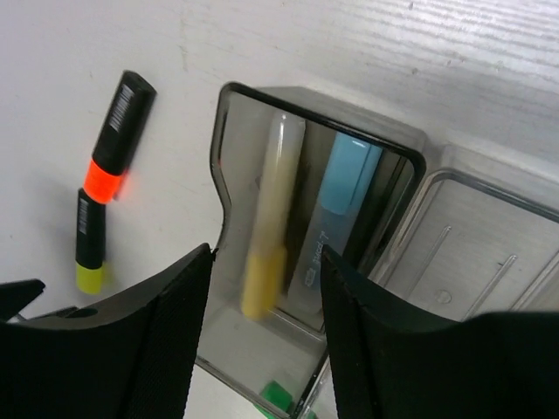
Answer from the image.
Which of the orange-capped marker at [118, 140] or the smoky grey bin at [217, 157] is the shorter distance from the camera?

the smoky grey bin

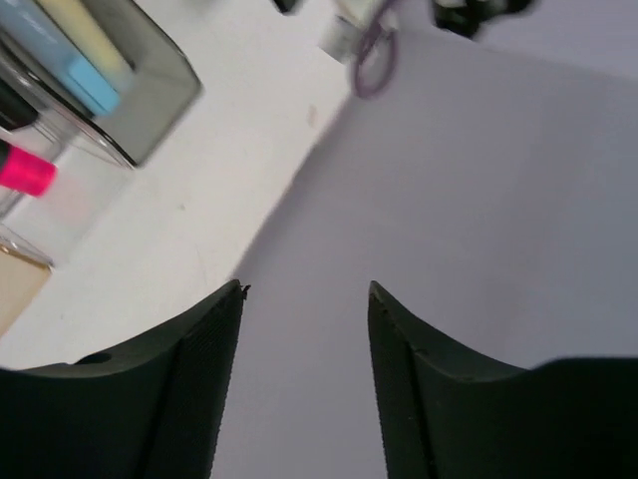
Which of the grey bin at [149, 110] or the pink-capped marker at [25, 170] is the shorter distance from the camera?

the pink-capped marker

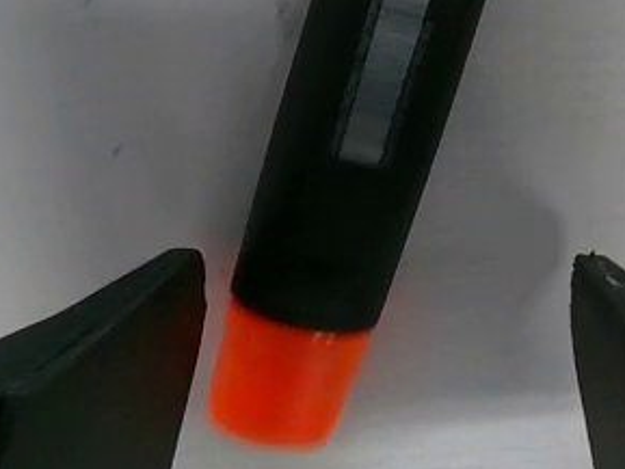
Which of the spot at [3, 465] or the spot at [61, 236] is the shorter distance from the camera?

the spot at [3, 465]

